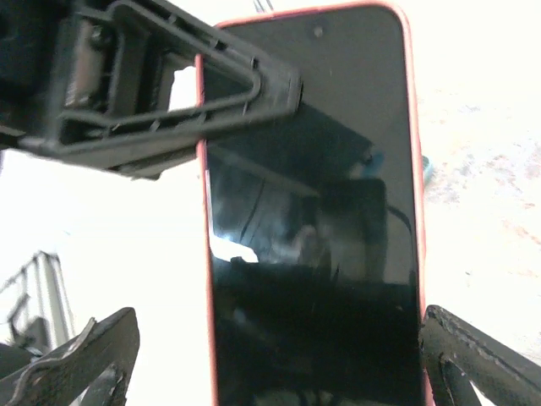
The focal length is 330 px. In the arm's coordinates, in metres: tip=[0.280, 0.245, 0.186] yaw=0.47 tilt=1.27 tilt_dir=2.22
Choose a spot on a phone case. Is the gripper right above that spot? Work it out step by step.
Phone case: pixel (412, 127)
Going straight down, the gripper lands at: (300, 339)
Gap right in the picture ≈ 0.053 m
Gap up in the picture ≈ 0.047 m
Picture right, in the arm's axes = (cos(yaw), sin(yaw)) = (cos(0.47), sin(0.47)) = (0.892, 0.453)
Picture up, in the arm's axes = (-sin(yaw), cos(yaw)) = (-0.453, 0.892)
Move = gap right × picture right + gap up × picture up = 0.053 × (0.892, 0.453) + 0.047 × (-0.453, 0.892) = (0.026, 0.066) m
New position = tip + move = (0.280, 0.245) + (0.026, 0.066) = (0.306, 0.311) m
Length of the move = √(0.026² + 0.066²) = 0.071 m
Lined up (within 0.02 m)? 0.071 ≥ 0.02, so no
